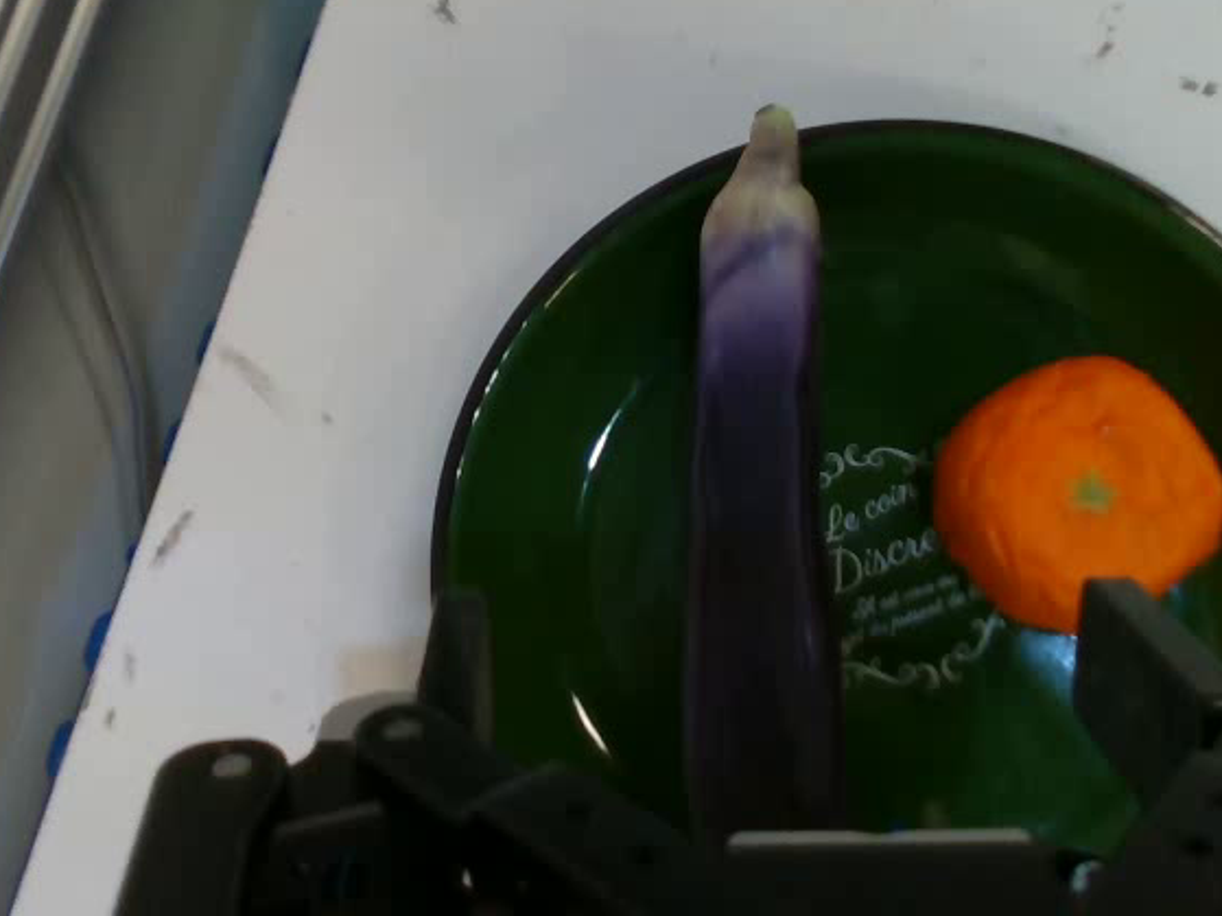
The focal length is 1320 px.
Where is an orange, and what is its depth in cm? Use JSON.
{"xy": [1078, 477], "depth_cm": 29.6}
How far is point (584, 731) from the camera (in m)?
0.358
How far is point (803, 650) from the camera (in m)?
0.313
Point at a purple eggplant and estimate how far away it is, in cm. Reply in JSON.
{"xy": [761, 696], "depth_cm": 31.1}
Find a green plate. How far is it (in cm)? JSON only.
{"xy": [991, 254], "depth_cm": 35.0}
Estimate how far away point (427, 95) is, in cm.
41.3
